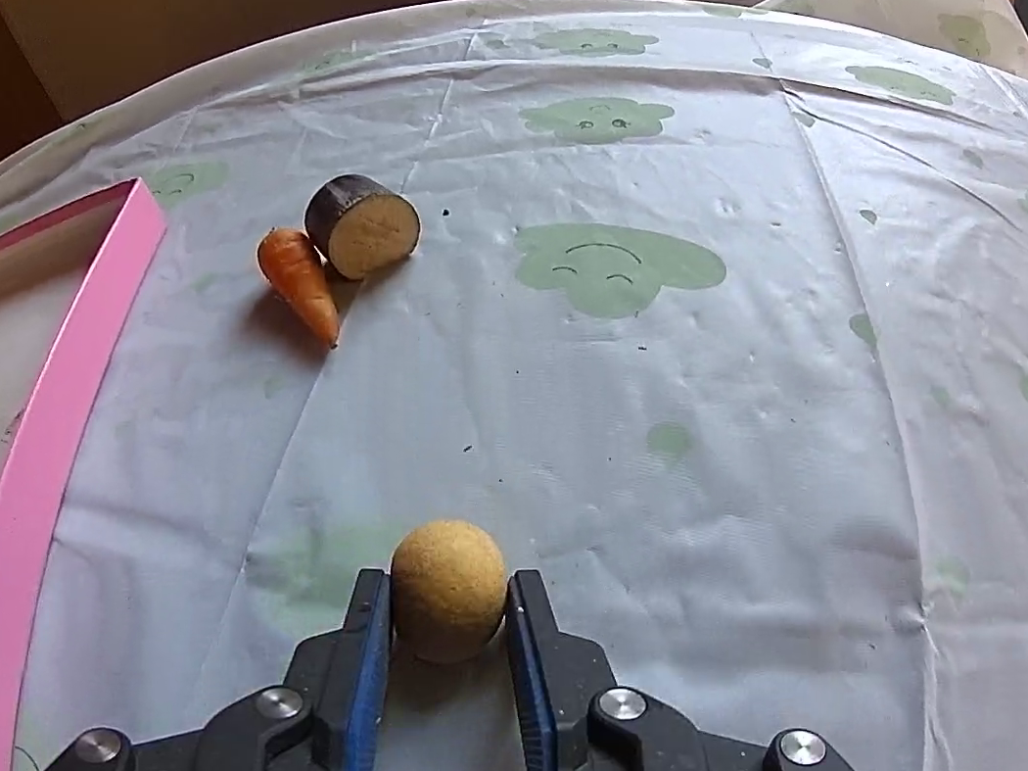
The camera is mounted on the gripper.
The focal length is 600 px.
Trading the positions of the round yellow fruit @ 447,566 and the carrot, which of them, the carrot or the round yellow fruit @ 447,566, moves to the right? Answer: the carrot
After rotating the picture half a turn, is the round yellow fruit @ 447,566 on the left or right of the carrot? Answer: left
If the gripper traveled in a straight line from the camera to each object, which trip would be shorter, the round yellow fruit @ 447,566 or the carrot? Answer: the round yellow fruit
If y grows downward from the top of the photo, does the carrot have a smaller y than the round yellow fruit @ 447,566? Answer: yes
